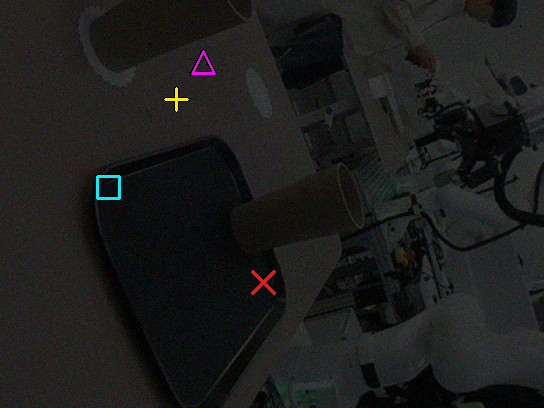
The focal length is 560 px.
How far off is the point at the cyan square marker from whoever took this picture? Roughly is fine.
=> 51 cm
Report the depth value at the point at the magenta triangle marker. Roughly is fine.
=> 80 cm
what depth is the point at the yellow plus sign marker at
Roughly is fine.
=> 69 cm
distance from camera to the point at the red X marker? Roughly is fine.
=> 76 cm
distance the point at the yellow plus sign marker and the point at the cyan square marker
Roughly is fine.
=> 22 cm
